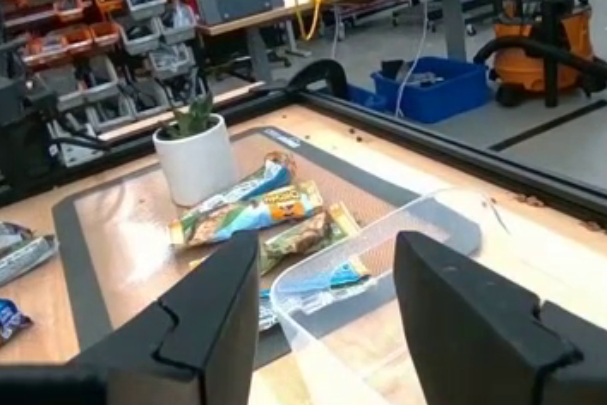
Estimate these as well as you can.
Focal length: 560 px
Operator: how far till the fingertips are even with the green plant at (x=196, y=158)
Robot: 41.5 centimetres
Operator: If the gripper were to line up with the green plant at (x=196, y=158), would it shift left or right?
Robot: left
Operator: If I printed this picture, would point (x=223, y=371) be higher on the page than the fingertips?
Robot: no
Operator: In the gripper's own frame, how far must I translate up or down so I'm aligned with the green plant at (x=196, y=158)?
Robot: 13.6 centimetres down
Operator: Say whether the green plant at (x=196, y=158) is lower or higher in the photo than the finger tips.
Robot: higher
